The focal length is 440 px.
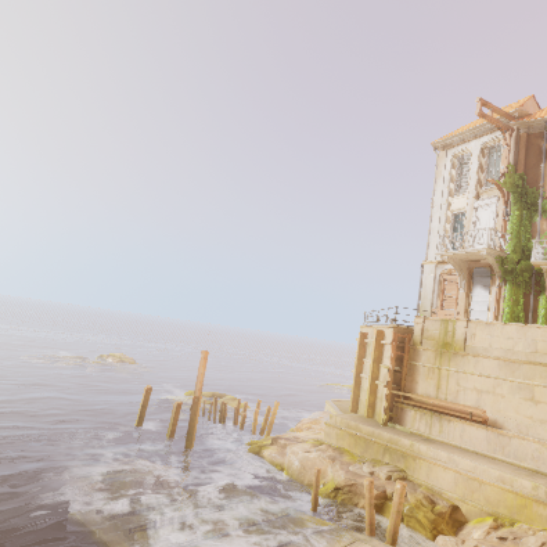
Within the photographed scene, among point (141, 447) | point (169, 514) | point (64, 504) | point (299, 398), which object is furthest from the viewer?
point (299, 398)

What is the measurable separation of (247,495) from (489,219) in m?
19.8

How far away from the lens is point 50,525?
51.6 ft

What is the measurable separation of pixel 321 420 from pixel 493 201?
16.6 meters

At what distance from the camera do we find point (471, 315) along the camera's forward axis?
25390 millimetres

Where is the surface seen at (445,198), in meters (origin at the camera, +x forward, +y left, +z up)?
(28.75, -11.39, 4.91)

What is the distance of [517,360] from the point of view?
1800 cm

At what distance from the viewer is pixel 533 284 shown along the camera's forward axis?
22398 mm

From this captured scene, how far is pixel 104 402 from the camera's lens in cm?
3706

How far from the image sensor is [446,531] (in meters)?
15.9

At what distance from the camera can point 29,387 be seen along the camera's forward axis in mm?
39244

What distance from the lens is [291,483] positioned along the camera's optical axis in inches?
813

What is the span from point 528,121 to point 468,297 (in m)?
10.4

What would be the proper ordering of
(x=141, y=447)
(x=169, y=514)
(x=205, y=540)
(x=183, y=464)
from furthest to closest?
(x=141, y=447), (x=183, y=464), (x=169, y=514), (x=205, y=540)

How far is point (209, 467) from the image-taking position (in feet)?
78.9

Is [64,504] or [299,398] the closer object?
[64,504]

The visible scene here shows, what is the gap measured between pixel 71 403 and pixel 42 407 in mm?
2715

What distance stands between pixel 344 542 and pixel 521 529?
593 centimetres

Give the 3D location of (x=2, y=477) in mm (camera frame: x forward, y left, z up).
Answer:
(19376, 11485, -8677)

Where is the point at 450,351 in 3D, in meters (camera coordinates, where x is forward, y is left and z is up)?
(20.49, -8.41, -3.68)

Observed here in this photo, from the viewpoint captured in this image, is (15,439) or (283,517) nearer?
(283,517)

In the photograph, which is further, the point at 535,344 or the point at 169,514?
the point at 535,344

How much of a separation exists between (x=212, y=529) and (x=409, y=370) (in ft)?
39.7
